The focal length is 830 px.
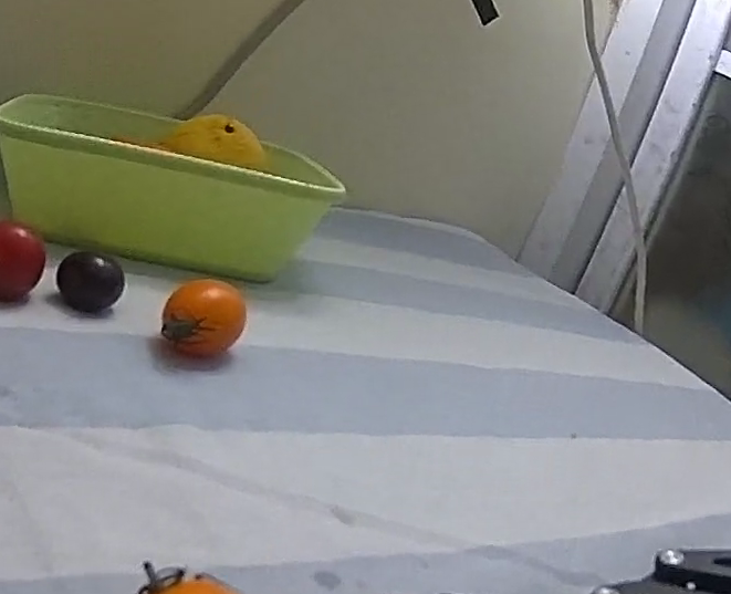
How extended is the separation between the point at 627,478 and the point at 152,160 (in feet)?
0.821

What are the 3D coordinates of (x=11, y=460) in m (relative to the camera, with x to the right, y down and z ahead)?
(-0.095, 0.043, 0.203)

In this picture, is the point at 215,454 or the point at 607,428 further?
the point at 607,428

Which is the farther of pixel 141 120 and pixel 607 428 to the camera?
pixel 141 120

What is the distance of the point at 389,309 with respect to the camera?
43.8 centimetres

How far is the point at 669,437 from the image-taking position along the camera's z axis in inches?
16.56

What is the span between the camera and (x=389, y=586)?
0.714 ft

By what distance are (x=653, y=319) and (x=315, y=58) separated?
16.14 inches

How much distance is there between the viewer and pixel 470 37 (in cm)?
66.0

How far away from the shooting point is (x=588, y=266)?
0.803m

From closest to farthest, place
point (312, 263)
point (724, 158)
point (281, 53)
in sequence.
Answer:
point (312, 263)
point (281, 53)
point (724, 158)

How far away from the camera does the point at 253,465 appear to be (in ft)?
0.808

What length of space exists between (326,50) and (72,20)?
19.1 cm

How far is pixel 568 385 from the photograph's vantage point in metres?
0.431

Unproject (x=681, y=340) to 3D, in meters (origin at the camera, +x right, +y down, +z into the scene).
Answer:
(0.305, 0.031, 0.750)

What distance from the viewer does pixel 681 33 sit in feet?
2.407

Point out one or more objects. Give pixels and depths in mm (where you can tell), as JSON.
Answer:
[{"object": "lime-green tub", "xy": [165, 225], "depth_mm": 372}, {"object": "white cable", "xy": [607, 103]}, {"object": "yellow fruit", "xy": [215, 136], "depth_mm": 460}]

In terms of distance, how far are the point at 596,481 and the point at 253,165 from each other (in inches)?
10.20
